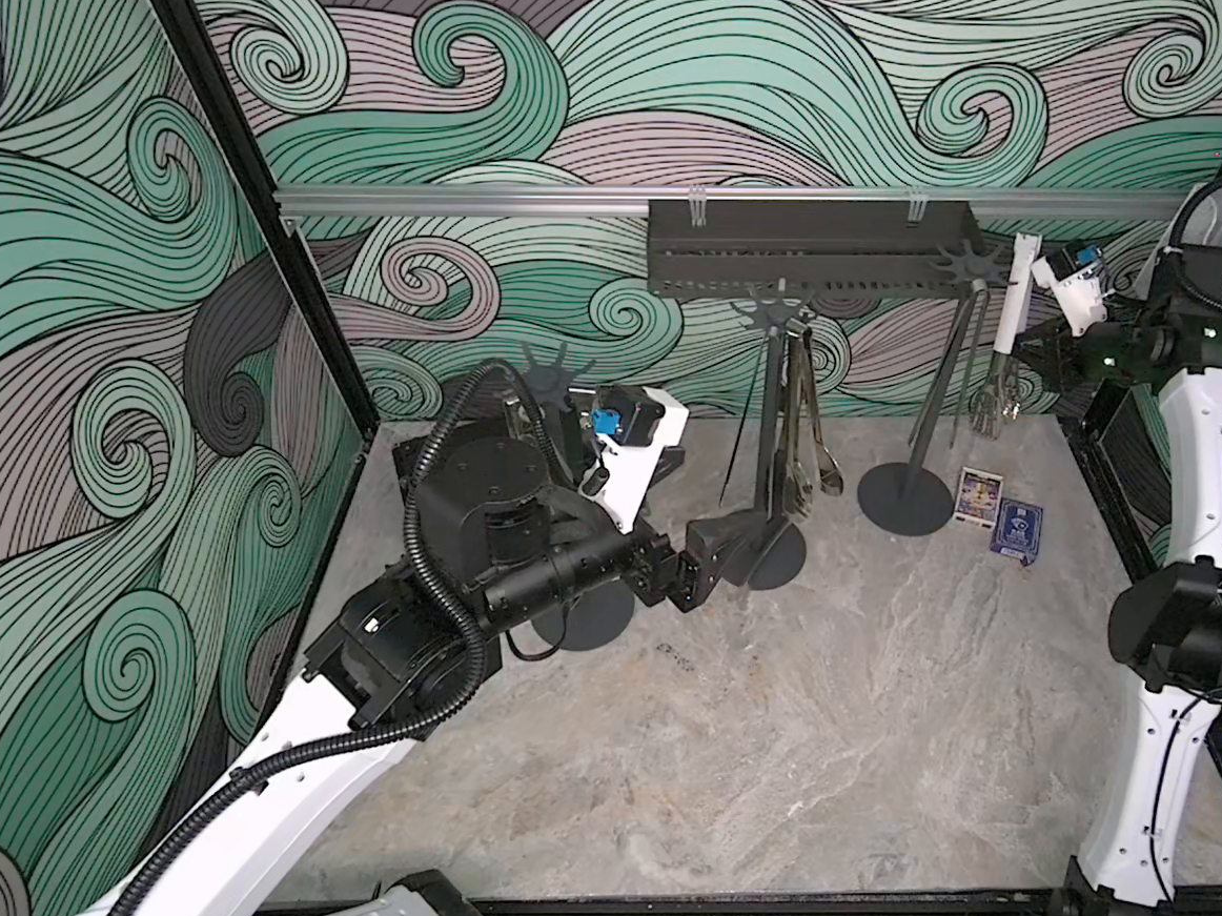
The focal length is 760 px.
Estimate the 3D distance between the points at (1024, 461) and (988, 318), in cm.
43.7
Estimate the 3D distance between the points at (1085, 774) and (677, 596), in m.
0.627
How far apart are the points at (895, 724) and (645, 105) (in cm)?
79.5
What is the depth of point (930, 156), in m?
0.947
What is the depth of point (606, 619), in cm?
101.3
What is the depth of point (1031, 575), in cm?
105.0
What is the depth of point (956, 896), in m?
0.815
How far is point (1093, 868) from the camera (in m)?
0.663
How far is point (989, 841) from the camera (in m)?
0.829
